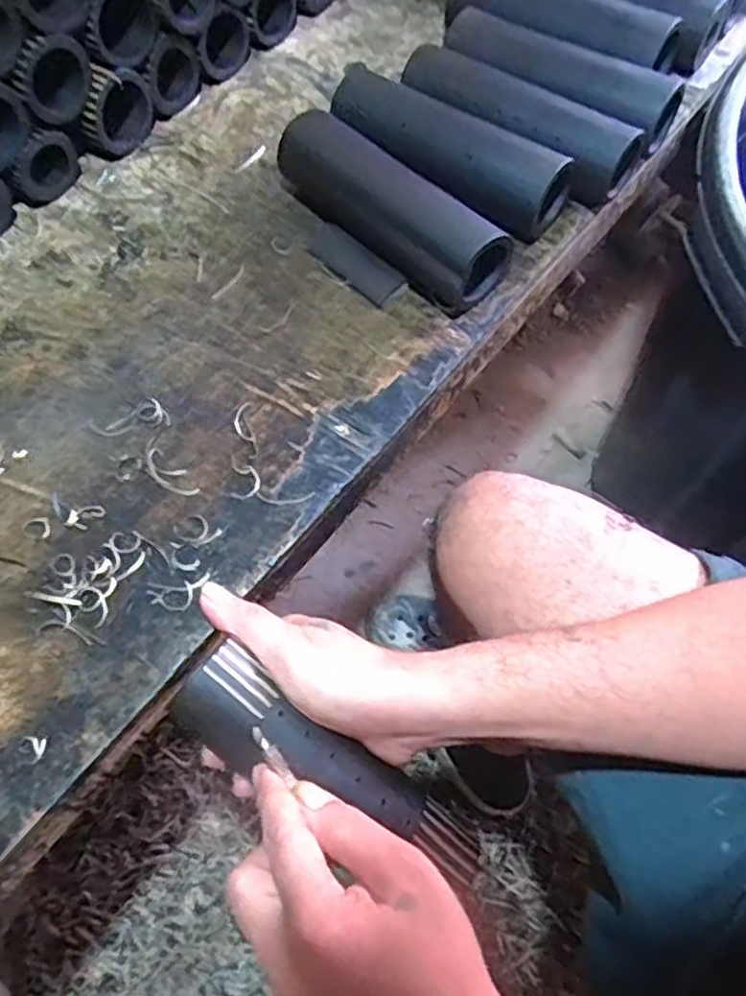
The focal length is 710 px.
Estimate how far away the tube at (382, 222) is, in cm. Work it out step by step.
Edge pixels: (281, 137), (495, 285)
Physical span ≈ 18.1 cm
Span in pixels = √((495 - 281)² + (285 - 137)²) = 260 px
Distance from the camera = focal length · physical span / span in pixels = 710 · 18.1 / 260 = 49.4 cm
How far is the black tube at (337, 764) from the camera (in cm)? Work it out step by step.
Edge pixels: (190, 671), (468, 886)
Physical span ≈ 18.7 cm
Span in pixels = √((468 - 190)² + (886 - 671)²) = 351 px
Distance from the camera = focal length · physical span / span in pixels = 710 · 18.7 / 351 = 37.8 cm
